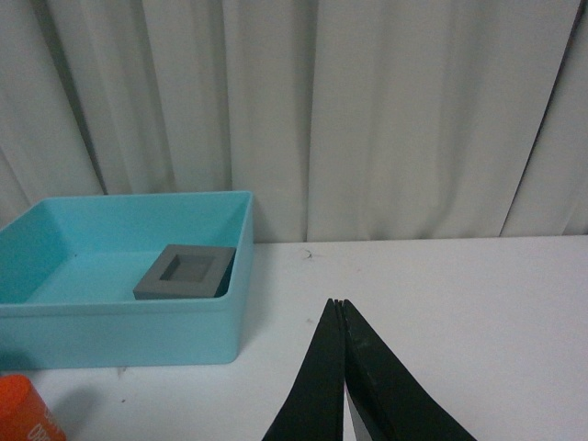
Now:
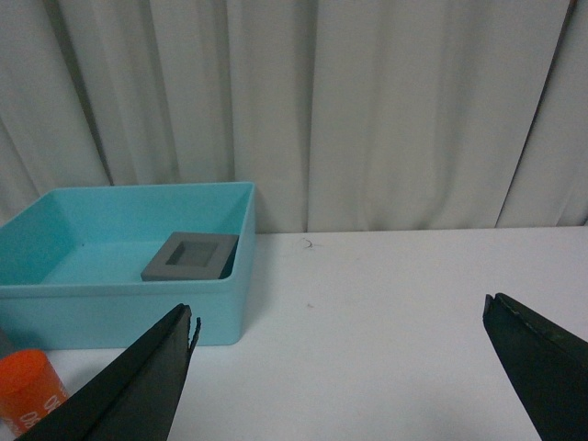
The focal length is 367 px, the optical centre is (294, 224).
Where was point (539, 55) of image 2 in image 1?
[547, 60]
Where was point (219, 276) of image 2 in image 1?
[215, 293]
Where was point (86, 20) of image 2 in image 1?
[77, 25]
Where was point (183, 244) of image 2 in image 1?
[178, 258]
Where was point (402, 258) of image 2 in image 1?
[405, 269]
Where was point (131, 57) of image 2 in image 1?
[124, 63]
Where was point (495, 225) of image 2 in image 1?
[500, 234]
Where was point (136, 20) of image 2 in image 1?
[128, 25]
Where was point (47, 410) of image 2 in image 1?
[31, 439]
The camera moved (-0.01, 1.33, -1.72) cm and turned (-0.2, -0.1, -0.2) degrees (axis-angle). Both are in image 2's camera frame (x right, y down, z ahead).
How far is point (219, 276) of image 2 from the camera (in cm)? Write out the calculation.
In image 1: (215, 293)
Lens distortion: small
Without the rotation = (215, 293) rotated by (0.2, 0.1, 0.2) degrees = (215, 291)
Parallax in y = 291 − 276 = 15 px
Pixels from centre = 291 − 224 = 67 px
Depth = (focal length × move down − pixels from centre × move ahead) / parallax = (367 × 1.33 − 67 × (-1.72)) / 15 = (488.11 − (-115.24)) / 15 = 603.35 / 15 = 40.2 cm
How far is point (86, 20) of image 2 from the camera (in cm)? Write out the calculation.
In image 1: (77, 25)
Lens distortion: small
Without the rotation = (77, 25) rotated by (0.2, 0.1, 0.2) degrees = (78, 23)
Parallax in x = 78 − 86 = -8 px, too small to triangulate
Estimated depth ≈ 45.9 cm
